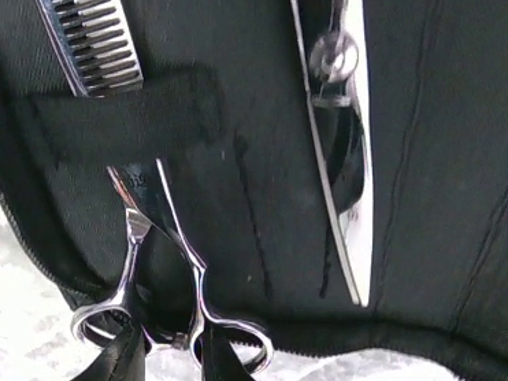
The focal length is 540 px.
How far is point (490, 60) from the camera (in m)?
0.100
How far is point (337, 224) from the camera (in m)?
0.131
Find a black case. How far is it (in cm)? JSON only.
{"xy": [494, 33], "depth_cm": 9.6}
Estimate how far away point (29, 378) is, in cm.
20.7
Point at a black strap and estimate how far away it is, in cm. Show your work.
Position in the image: (170, 115)
Edge pixels: (29, 139), (223, 104)
Apparent span = √((223 - 29)² + (139 - 104)²) = 197 px
Real span ≈ 4.4 cm
Depth = focal length × real span / apparent span = 540 × 4.4 / 197 = 12.1 cm
